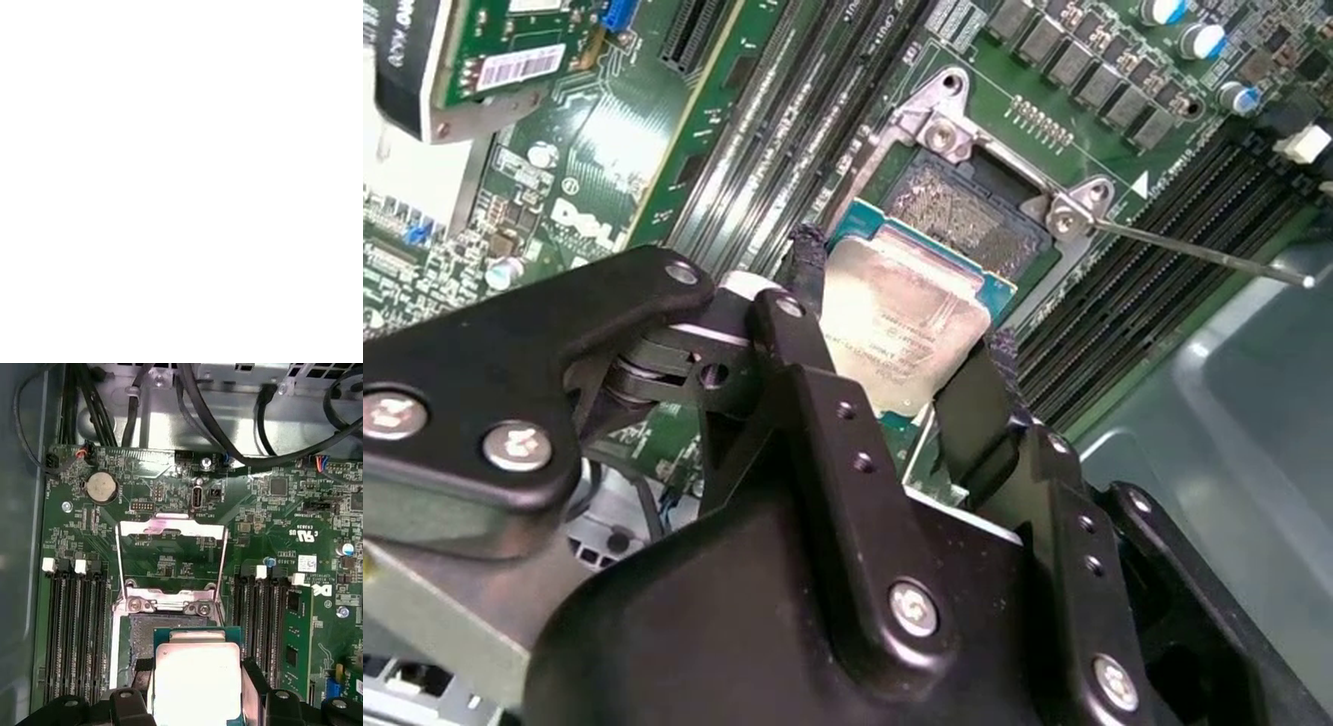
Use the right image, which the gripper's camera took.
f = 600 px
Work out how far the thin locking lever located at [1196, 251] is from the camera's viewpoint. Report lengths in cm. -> ~14.4 cm
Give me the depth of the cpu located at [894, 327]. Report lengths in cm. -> ~14.5 cm
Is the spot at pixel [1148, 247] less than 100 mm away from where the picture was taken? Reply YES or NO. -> NO
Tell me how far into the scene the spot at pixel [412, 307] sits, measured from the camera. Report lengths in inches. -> ~8.4 in
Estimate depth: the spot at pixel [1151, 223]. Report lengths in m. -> ~0.182 m
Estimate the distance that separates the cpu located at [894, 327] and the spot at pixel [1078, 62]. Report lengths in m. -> ~0.088 m
